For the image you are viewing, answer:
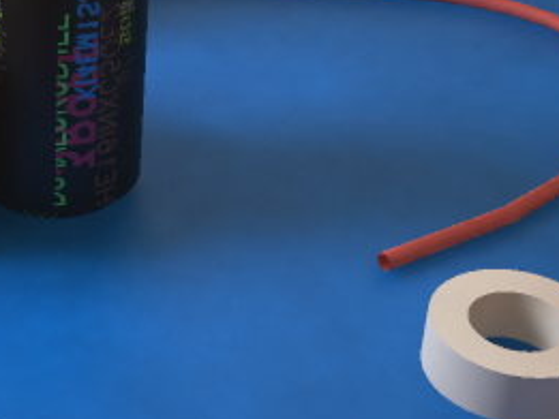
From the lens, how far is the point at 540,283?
1.829ft

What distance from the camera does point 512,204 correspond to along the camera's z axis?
2.034ft

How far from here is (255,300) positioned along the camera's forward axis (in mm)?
567

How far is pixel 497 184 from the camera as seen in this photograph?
64.3 cm

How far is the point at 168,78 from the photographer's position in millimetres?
692

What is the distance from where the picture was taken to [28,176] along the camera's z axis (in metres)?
0.580
